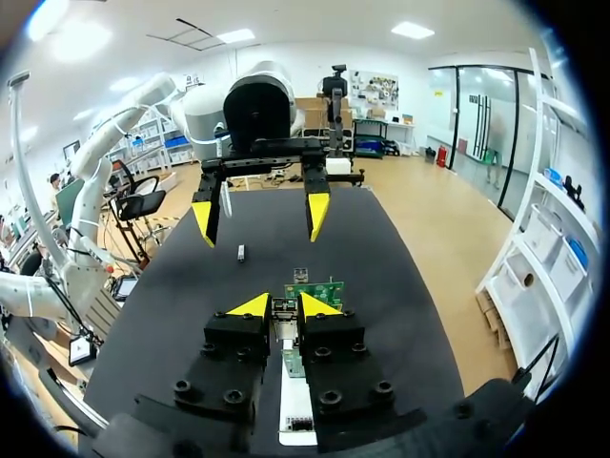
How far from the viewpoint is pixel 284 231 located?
0.541 metres

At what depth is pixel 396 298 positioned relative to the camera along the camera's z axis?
13.11 inches

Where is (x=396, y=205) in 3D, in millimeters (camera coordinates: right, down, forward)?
(1152, -202, 2062)

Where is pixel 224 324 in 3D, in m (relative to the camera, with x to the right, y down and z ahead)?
(-0.029, 0.043, 0.075)

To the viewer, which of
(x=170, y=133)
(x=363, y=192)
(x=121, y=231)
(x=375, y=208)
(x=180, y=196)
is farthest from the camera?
(x=170, y=133)

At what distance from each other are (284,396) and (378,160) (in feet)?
12.600

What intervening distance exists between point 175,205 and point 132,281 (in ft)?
5.684

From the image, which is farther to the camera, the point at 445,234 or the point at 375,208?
the point at 445,234

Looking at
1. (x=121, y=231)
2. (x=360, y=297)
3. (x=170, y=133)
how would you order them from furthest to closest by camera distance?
(x=170, y=133) → (x=121, y=231) → (x=360, y=297)

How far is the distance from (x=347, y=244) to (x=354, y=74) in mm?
4101

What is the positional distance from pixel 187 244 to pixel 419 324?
590 mm

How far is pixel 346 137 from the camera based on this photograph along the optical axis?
3.238 meters

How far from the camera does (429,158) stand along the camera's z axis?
136.46 inches

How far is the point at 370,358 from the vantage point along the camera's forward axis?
61 mm

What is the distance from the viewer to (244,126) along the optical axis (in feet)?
0.626

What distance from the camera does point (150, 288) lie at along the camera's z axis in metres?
0.379

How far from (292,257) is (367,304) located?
0.201 metres

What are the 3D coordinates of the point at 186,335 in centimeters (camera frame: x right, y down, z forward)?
(-19.7, 20.6, 29.1)

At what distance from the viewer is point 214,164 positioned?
0.199 metres

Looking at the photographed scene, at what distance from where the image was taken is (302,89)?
324.3 centimetres

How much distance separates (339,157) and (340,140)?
253 mm

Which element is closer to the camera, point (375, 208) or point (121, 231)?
point (375, 208)
